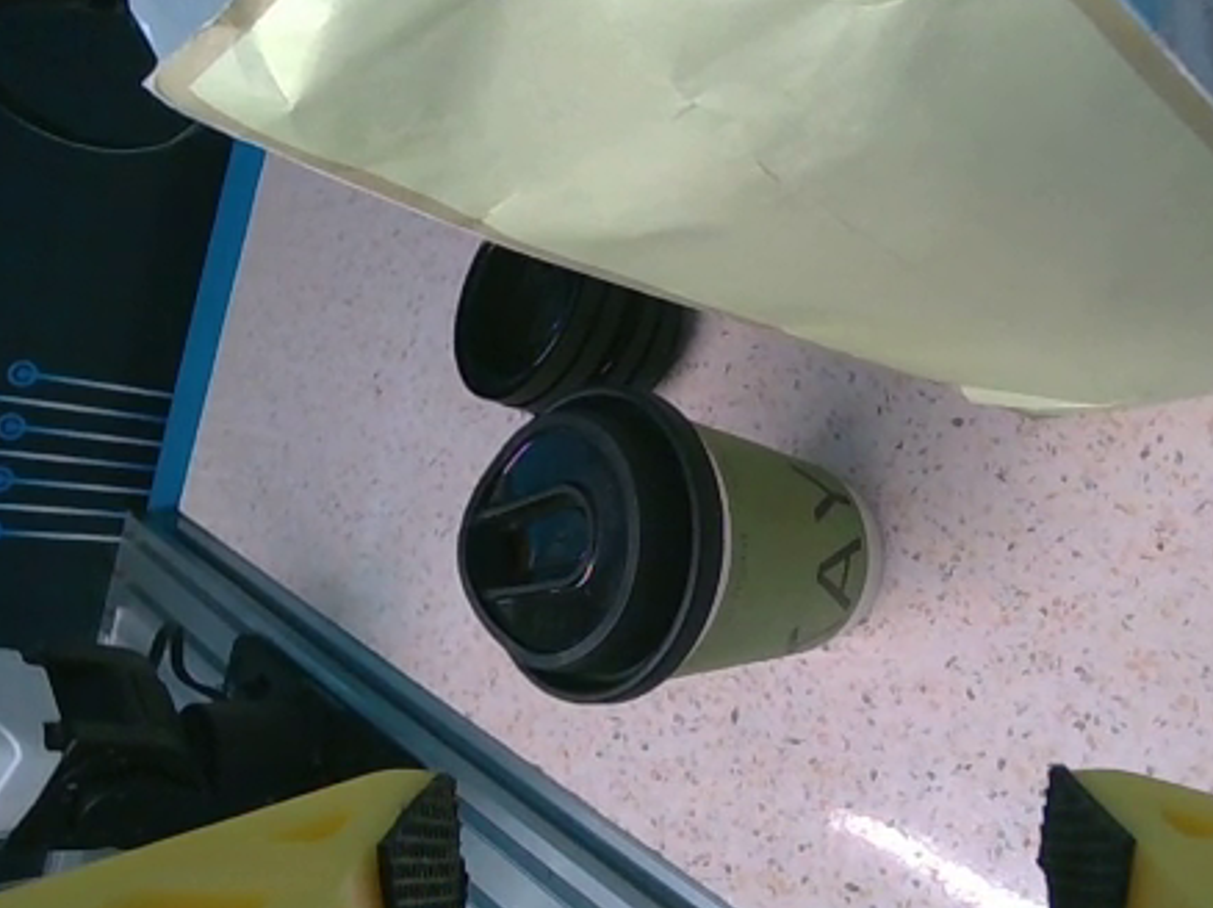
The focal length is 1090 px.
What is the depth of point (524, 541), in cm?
30.5
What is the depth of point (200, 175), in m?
0.77
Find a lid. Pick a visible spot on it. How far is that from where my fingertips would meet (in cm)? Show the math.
Where the fingertips would meet: at (748, 820), depth ≈ 9.3 cm
Lid: at (591, 538), depth ≈ 28.6 cm
Forward = object depth - fingertip depth = 28.6 - 9.3 = 19.3 cm
Right of the fingertips ≈ -3.9 cm
Down from the fingertips ≈ -0.3 cm
Straight-line distance = sqrt(forward^2 + right^2 + down^2) = sqrt(19.3^2 + (-3.9)^2 + (-0.3)^2) = 19.7 cm
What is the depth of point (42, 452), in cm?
73.7
